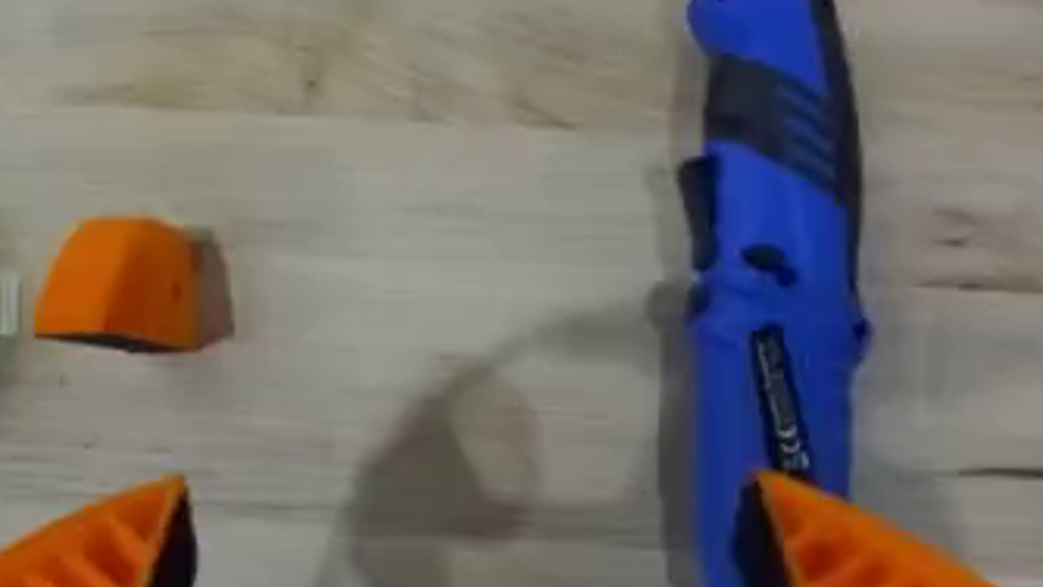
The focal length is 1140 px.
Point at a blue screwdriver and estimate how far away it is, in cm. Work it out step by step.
Location: (769, 185)
Opposite edges: (695, 311), (860, 303)
Apparent size = sqrt((860 - 695)^2 + (311 - 303)^2) = 165 px
Real size: about 4.9 cm
Distance = focal length * real size / apparent size = 1140 * 4.9 / 165 = 33.9 cm
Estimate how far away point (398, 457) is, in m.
0.386
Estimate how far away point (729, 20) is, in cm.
34.2
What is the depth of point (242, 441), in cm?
38.9
